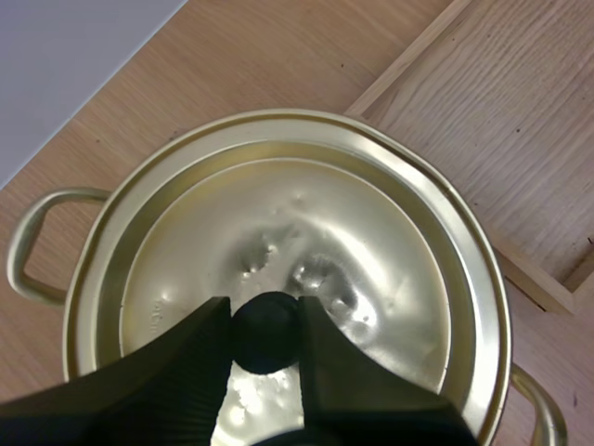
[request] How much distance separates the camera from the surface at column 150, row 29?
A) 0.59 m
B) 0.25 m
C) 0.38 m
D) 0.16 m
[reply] B
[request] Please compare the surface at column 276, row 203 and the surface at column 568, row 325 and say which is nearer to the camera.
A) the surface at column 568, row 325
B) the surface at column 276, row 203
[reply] B
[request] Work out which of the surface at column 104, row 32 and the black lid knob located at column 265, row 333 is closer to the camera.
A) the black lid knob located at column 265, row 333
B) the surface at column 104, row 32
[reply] A
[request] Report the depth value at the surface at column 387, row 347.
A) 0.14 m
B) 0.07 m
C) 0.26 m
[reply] A
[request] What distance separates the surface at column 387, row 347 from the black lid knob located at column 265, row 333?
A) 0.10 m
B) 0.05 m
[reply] B
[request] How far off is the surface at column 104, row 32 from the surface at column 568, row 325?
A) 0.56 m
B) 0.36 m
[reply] B
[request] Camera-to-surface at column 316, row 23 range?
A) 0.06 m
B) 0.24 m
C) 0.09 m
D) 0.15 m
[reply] B
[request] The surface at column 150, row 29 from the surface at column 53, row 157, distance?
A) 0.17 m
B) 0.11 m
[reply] B
